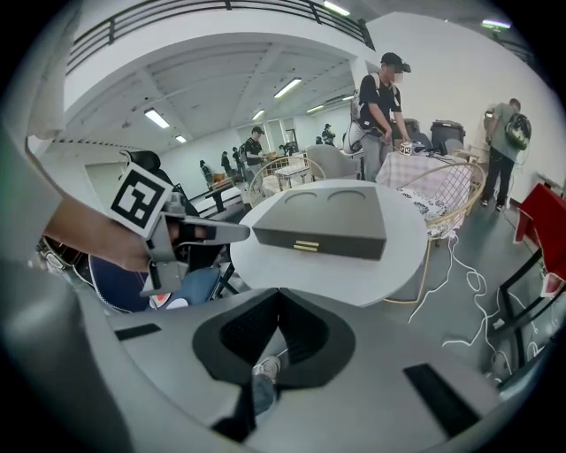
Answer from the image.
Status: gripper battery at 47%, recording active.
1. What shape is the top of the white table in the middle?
Round.
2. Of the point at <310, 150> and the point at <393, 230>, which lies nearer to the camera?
The point at <393, 230>
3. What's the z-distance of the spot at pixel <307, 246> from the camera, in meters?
0.227 meters
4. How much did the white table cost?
Can't tell from the photo.
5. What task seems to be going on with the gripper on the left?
Someone seems to be using a hand-held gripper to handle the grey case on the table.
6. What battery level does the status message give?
The status message gives a battery level of 47%.
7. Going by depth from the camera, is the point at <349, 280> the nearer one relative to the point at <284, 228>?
Yes
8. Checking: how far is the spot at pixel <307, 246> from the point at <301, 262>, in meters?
0.030 meters
